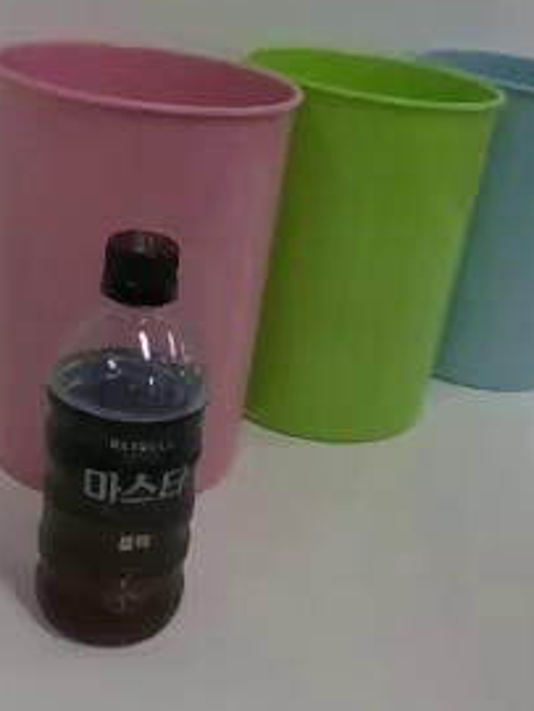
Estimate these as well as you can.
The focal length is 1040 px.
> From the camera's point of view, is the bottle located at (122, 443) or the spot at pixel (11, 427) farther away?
spot at pixel (11, 427)
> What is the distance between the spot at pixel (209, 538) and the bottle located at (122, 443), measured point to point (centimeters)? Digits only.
15.0
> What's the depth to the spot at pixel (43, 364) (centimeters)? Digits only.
53.1
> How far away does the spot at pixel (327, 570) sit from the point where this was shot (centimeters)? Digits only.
53.7
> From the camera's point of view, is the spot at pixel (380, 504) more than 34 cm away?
yes
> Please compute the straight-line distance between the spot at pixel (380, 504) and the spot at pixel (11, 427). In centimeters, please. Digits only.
21.4
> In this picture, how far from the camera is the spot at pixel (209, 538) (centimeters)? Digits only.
55.2
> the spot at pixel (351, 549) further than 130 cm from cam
no
